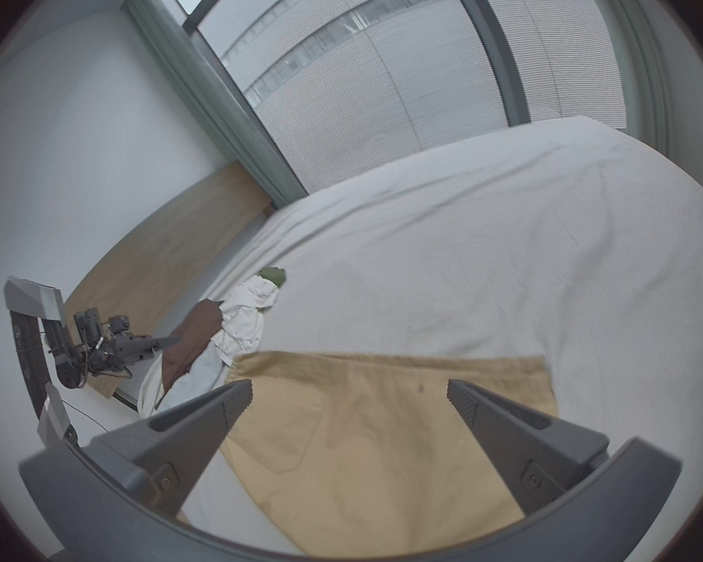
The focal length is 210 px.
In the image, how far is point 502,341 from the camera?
20.0 cm

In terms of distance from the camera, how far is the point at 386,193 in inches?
26.03

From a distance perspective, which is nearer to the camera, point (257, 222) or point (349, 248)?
point (349, 248)

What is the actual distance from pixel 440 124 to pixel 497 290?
107.9 cm

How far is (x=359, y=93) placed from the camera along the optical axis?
0.86 metres

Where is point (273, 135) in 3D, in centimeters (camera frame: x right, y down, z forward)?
(-50.7, -94.6, 113.0)

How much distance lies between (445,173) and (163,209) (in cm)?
126.5

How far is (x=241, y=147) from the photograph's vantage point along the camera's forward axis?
1081 millimetres

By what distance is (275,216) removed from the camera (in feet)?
4.17

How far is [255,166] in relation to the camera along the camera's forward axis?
1.18 metres

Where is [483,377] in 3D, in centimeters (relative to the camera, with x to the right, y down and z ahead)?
(13.9, 10.1, 18.3)

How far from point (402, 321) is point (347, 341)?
3.63 inches

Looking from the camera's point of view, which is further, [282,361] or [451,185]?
[451,185]

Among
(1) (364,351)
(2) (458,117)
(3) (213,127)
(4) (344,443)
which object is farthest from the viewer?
(3) (213,127)

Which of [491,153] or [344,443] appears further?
[491,153]

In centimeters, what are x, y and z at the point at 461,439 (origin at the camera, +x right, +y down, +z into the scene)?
(10.8, 15.4, 15.7)

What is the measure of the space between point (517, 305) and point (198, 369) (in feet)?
2.21

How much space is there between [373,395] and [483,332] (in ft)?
0.51

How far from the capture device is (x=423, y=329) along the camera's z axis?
0.880ft

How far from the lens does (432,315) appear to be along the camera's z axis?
276 mm

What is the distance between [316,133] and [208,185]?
2.347ft

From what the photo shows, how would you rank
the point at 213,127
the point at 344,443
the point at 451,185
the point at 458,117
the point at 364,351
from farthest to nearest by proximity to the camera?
the point at 213,127
the point at 458,117
the point at 451,185
the point at 364,351
the point at 344,443

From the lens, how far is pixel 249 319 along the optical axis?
1.545ft
